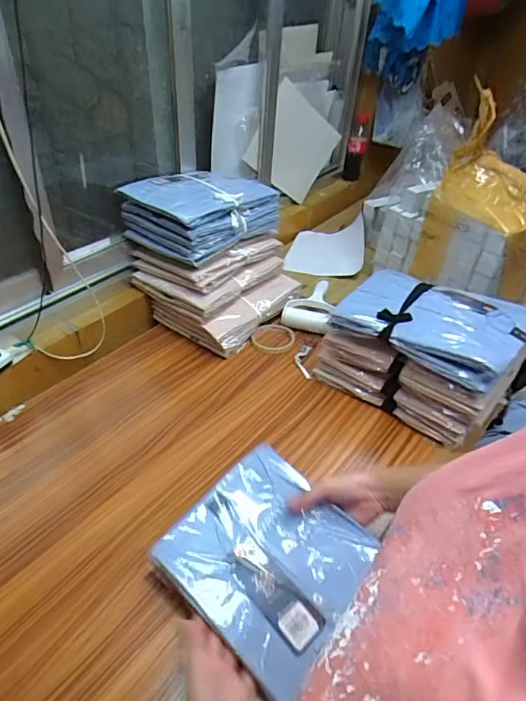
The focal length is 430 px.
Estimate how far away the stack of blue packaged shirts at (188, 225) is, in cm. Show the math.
Endpoints: (123, 231), (279, 209)
Real span ~ 31.9 cm
Span in pixels = sqrt((279 - 123)**2 + (231 - 209)**2) = 158 px
Distance = focal length * real span / span in pixels = 430 * 31.9 / 158 = 86.8 cm
